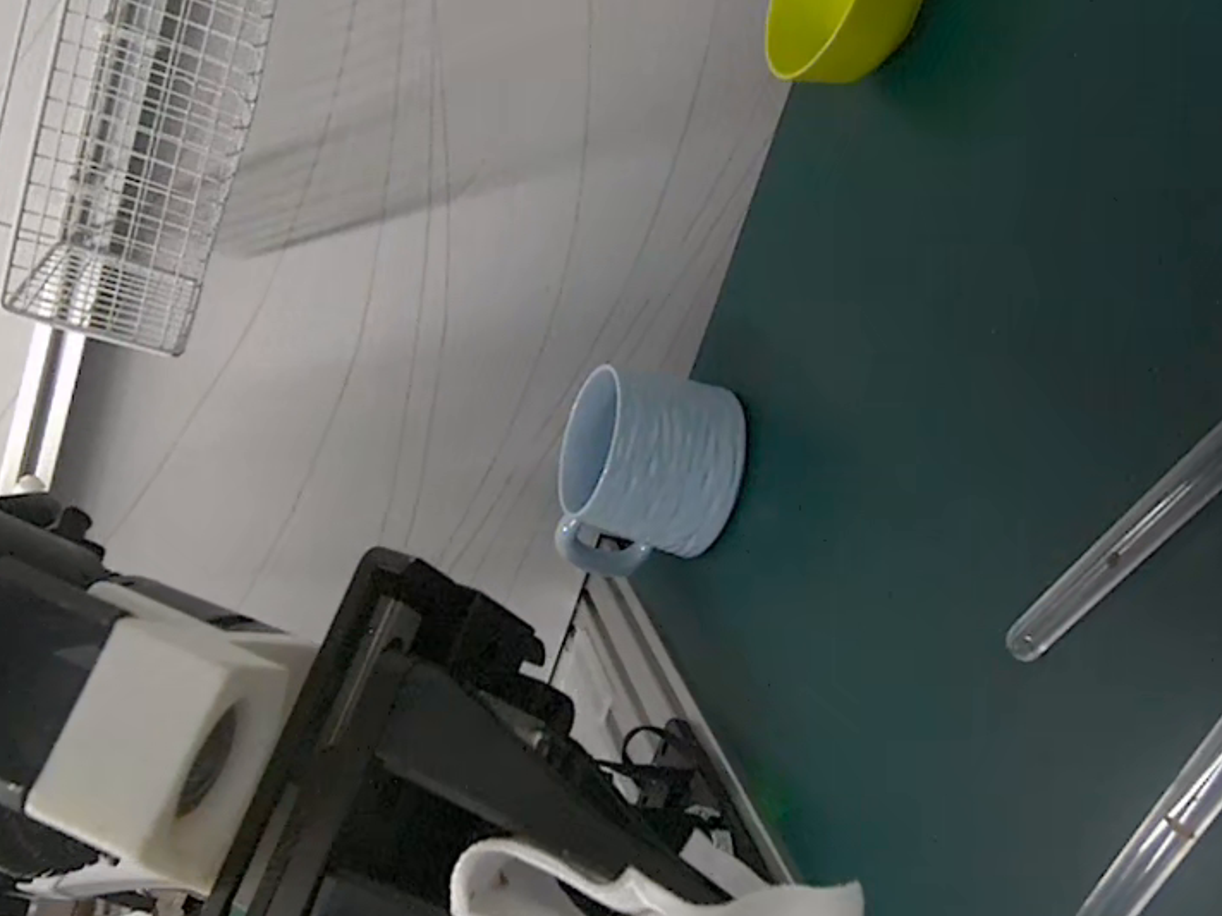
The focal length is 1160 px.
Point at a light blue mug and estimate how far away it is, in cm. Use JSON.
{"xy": [648, 432], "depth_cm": 66.5}
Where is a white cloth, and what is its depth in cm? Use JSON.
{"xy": [511, 891], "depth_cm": 21.9}
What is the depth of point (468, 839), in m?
0.235
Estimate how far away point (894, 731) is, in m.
0.497
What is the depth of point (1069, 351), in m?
0.460
